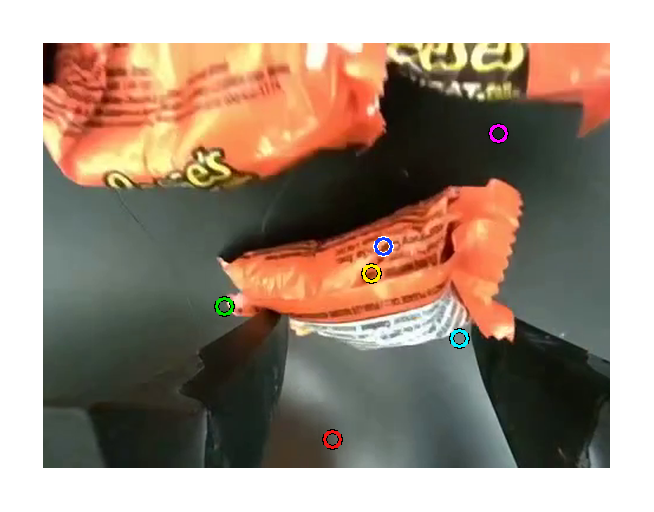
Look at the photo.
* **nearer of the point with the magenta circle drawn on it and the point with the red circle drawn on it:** The point with the magenta circle drawn on it
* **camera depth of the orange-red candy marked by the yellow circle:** 9 cm
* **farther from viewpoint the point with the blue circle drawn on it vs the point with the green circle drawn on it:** The point with the green circle drawn on it
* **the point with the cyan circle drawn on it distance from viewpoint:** 12 cm
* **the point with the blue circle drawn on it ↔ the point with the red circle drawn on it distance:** 11 cm
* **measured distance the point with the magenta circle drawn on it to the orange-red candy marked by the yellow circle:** 4 cm
